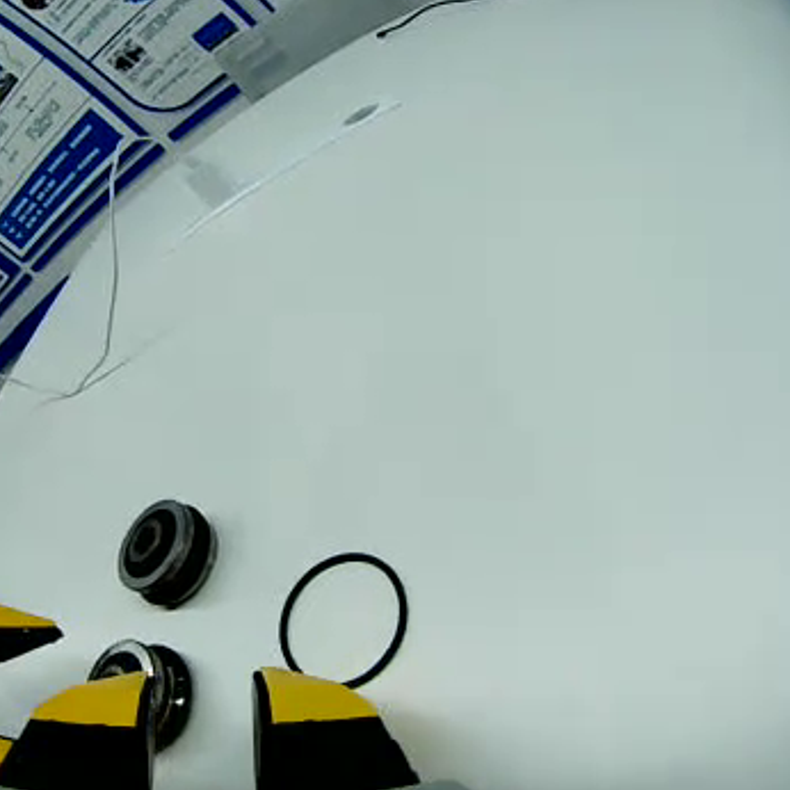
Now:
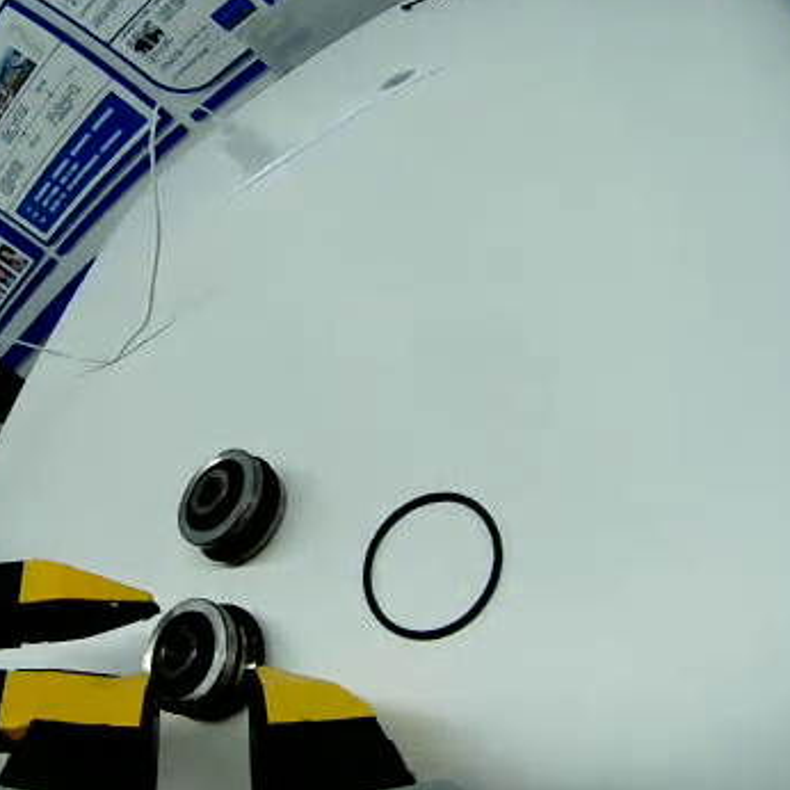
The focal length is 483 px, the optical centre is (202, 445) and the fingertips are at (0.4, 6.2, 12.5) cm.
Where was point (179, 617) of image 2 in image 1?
[113, 657]
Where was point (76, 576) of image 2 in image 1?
out of view
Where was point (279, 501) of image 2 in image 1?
[209, 550]
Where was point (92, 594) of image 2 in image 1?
[7, 623]
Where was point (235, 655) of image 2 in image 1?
[162, 693]
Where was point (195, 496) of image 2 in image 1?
[132, 544]
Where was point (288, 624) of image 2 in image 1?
[213, 665]
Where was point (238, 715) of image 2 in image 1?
[167, 747]
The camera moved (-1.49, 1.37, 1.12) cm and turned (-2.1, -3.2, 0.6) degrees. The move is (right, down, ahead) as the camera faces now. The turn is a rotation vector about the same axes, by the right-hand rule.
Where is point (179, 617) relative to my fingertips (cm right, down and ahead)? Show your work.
Same point in image 1: (113, 657)
Lens distortion: too large to triangulate
Depth ≈ 16.0 cm
Right of the camera ≈ -0.8 cm
Down from the camera ≈ 6.0 cm
Offset = (right, down, depth) - fingertips = (-0.8, 6.0, 16.0) - (0.4, 6.2, 12.5) = (-1.2, -0.2, 3.5) cm
Would closing now pinch that exact spot? no
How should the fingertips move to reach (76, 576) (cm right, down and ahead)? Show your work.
Same point in image 1: out of view, so can't triangulate
Depth ≈ 15.6 cm
Right of the camera ≈ -4.3 cm
Down from the camera ≈ 4.4 cm
Offset = (right, down, depth) - fingertips = (-4.3, 4.4, 15.6) - (0.4, 6.2, 12.5) = (-4.7, -1.8, 3.1) cm
Would closing now pinch that exact spot? no
